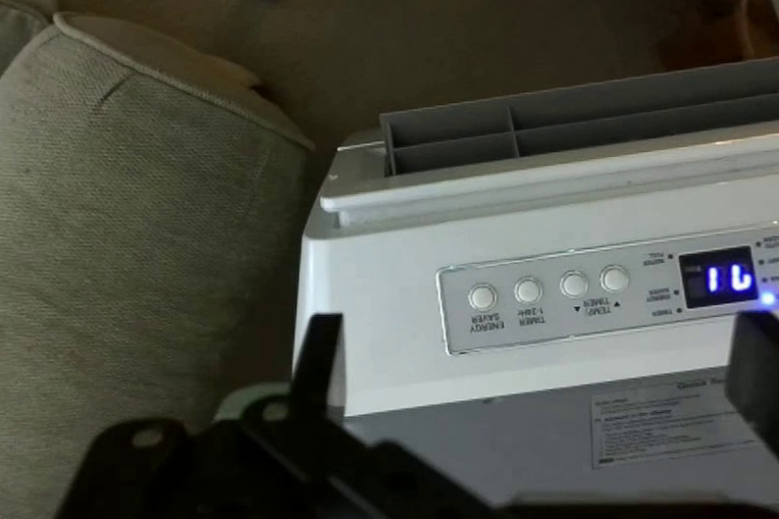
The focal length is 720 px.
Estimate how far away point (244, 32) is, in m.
1.187
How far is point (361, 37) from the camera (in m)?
1.184
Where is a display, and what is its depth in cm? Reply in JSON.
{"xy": [718, 272], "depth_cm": 39.4}
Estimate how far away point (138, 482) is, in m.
0.096
